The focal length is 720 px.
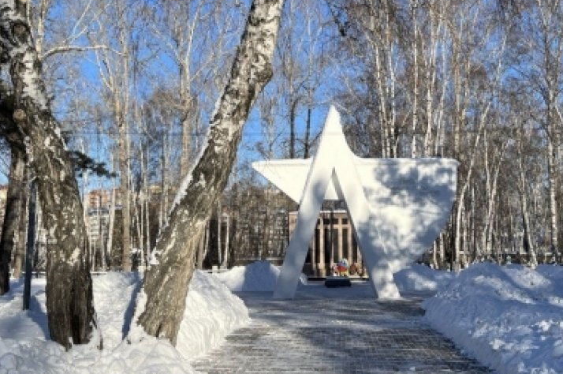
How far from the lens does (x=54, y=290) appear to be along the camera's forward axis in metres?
7.55

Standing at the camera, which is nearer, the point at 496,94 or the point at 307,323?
the point at 307,323

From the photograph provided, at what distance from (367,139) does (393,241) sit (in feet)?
47.4

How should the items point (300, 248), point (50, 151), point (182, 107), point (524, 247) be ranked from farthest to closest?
point (524, 247) → point (182, 107) → point (300, 248) → point (50, 151)

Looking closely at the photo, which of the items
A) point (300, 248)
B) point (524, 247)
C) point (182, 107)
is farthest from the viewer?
point (524, 247)

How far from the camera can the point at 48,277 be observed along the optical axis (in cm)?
759

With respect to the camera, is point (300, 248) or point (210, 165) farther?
point (300, 248)

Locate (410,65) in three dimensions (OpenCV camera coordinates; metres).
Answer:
(4.86, -4.59, 26.86)

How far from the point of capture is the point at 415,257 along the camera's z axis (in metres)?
22.3

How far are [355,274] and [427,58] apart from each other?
13.3 m

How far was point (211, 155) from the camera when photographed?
8083 millimetres

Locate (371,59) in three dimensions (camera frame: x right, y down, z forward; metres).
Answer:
(3.34, -4.70, 26.38)

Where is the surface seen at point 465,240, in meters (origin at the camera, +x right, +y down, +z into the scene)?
(10.38, 3.00, 40.15)

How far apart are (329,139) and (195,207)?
13276 millimetres

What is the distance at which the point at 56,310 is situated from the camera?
7.46 meters

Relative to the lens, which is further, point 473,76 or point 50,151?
point 473,76

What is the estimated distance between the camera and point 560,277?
21323 millimetres

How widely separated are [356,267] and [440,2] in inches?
1139

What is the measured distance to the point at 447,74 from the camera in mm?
27789

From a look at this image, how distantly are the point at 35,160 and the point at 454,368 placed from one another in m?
5.34

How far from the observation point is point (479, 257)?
4269 centimetres

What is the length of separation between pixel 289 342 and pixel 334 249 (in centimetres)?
2890

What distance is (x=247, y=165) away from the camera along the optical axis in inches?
1719
